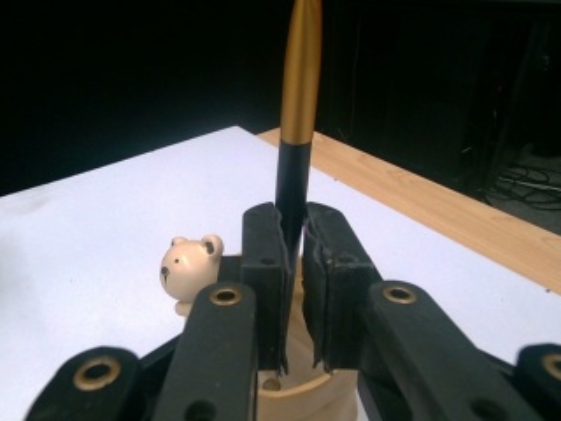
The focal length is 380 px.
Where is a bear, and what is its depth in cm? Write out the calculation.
Pixel: (190, 269)
Edges: (179, 314), (195, 241)
Apparent size = √((195 - 179)² + (314 - 241)²) = 75 px
True size ≈ 3.1 cm
Depth = focal length × true size / apparent size = 380 × 3.1 / 75 = 15.7 cm
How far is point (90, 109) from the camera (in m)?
0.702
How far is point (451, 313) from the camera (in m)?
0.242
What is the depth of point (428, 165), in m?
1.532
